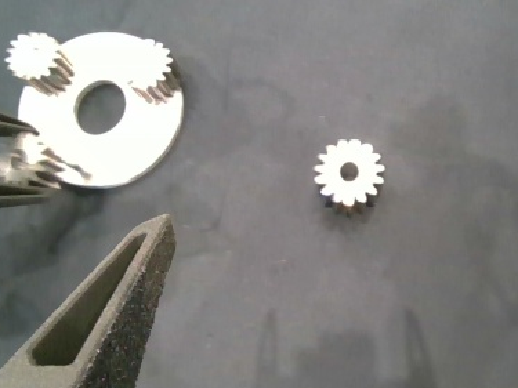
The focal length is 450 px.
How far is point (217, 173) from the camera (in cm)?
36.7
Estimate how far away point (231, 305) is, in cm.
34.7
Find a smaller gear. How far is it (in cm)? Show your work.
Pixel: (154, 84)
Edges: (148, 101), (166, 48)
Span in the image = sqrt((166 - 148)**2 + (101 - 48)**2) = 56 px
Actual span ~ 4.5 cm
Distance = focal length * actual span / span in the image = 450 * 4.5 / 56 = 36.2 cm
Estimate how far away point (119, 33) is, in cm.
38.0
